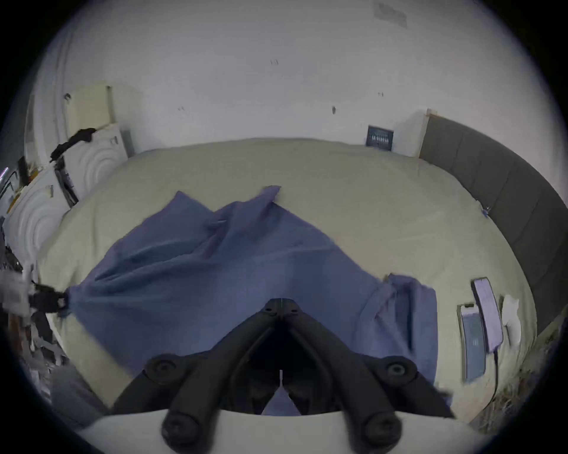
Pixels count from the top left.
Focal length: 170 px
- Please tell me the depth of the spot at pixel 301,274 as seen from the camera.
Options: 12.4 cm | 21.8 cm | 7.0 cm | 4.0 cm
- 21.8 cm
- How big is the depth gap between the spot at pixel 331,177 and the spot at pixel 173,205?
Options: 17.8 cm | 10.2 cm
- 10.2 cm
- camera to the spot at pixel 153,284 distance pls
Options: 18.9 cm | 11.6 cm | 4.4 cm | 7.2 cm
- 18.9 cm
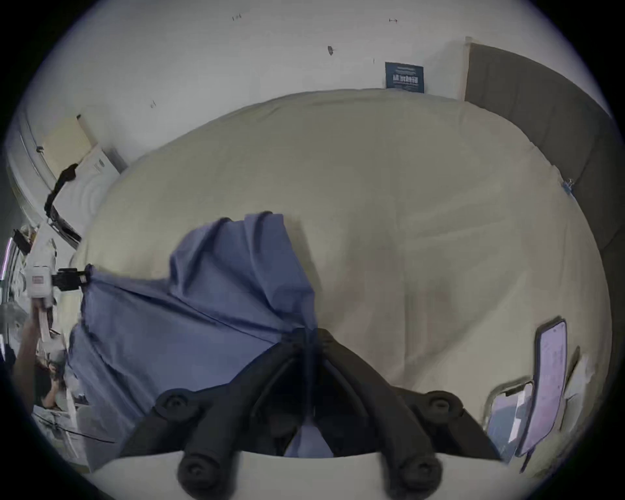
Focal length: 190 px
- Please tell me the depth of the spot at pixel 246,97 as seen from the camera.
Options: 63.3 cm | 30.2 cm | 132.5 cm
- 63.3 cm
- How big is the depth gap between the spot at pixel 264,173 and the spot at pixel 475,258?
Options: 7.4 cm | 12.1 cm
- 12.1 cm
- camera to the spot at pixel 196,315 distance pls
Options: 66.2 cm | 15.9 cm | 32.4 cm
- 15.9 cm
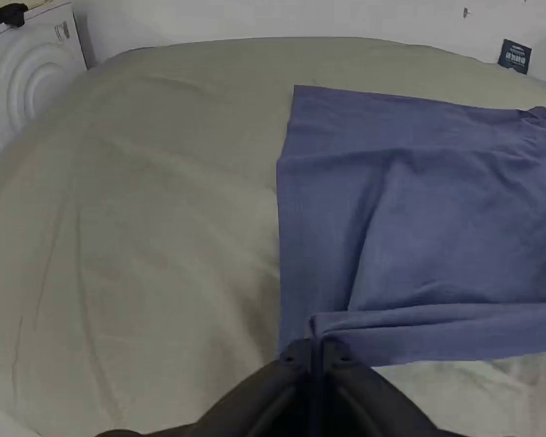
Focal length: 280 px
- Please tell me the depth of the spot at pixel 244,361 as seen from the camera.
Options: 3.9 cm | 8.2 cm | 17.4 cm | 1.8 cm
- 17.4 cm
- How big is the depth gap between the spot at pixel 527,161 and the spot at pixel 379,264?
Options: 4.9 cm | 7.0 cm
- 4.9 cm
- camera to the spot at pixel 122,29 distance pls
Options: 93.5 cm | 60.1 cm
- 93.5 cm
